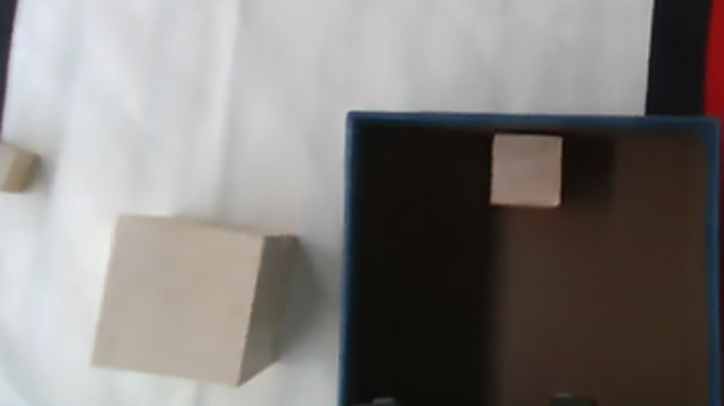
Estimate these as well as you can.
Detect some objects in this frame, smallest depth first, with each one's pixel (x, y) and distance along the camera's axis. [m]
1. wooden cube: [188, 298], 0.361 m
2. wooden cube: [527, 170], 0.393 m

